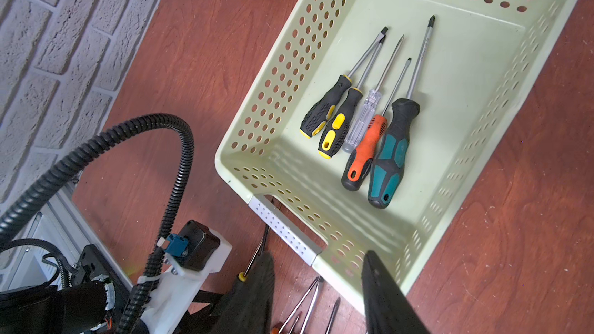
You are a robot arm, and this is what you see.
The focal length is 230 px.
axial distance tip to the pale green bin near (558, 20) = 0.113 m.
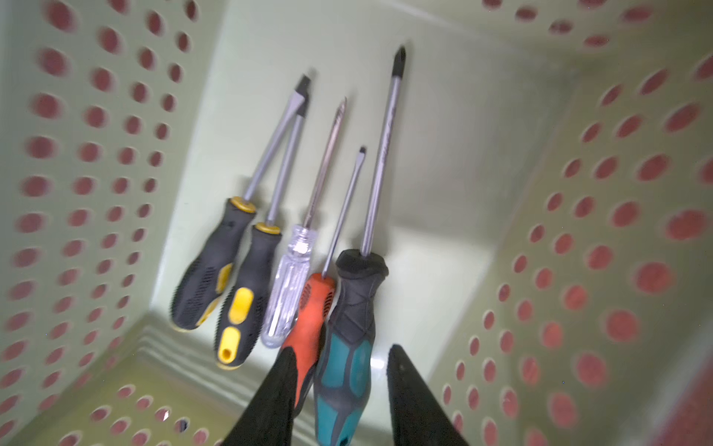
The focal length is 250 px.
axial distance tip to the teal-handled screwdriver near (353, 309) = 0.038 m.
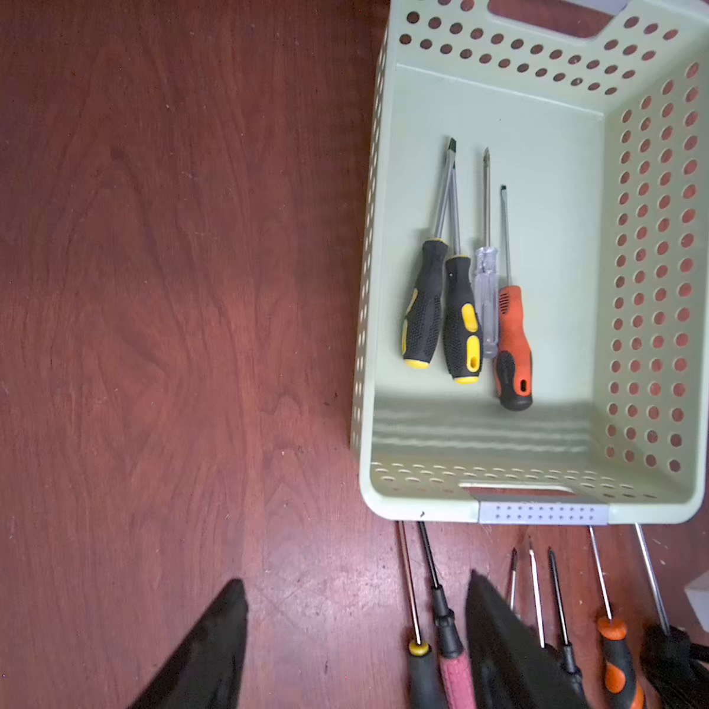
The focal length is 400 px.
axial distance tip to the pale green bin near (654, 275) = 0.213 m.
